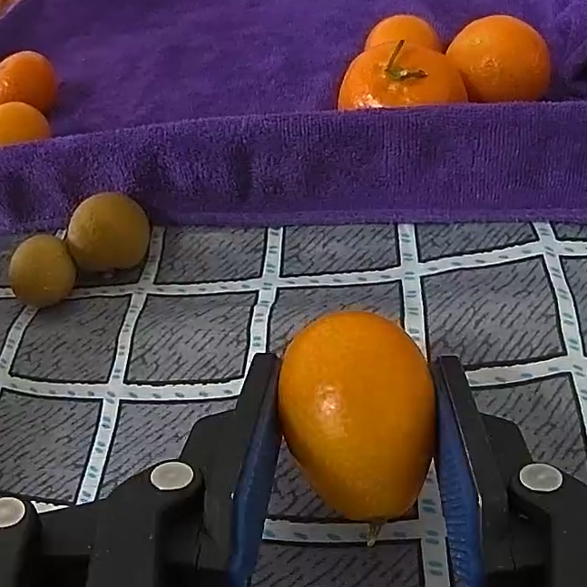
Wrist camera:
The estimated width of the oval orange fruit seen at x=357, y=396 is 2.8 centimeters.
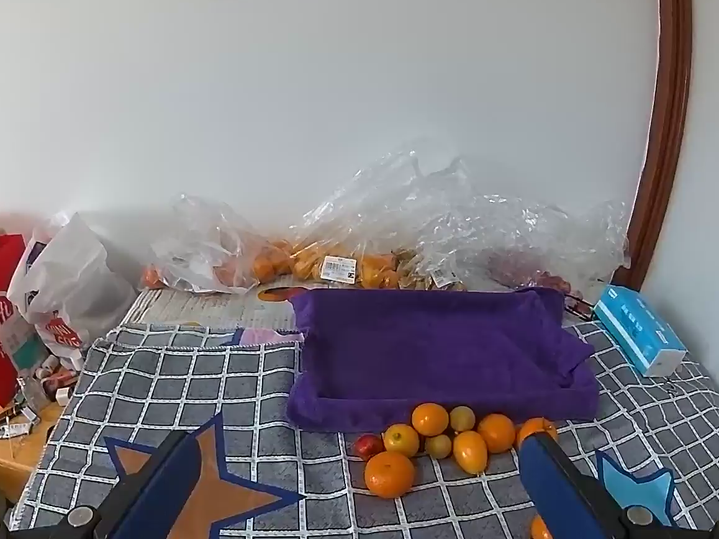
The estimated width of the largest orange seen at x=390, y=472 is 4.0 centimeters.
